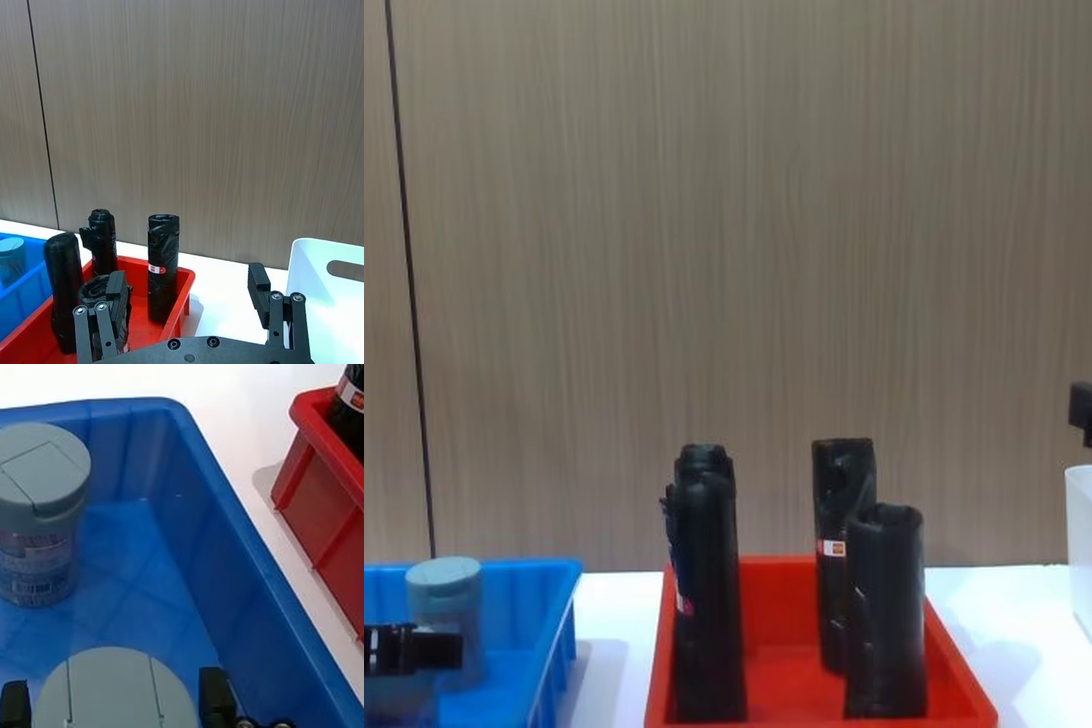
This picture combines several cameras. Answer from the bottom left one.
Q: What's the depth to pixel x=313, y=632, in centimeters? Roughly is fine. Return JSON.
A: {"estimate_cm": 20}
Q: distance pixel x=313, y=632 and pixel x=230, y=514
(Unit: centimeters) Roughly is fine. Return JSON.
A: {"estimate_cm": 6}
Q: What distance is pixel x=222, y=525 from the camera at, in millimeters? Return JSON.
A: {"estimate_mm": 239}
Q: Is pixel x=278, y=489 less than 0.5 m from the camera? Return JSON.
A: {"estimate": true}
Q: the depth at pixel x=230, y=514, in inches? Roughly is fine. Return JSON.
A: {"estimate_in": 9}
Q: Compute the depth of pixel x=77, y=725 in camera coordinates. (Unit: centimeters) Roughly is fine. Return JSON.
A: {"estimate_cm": 16}
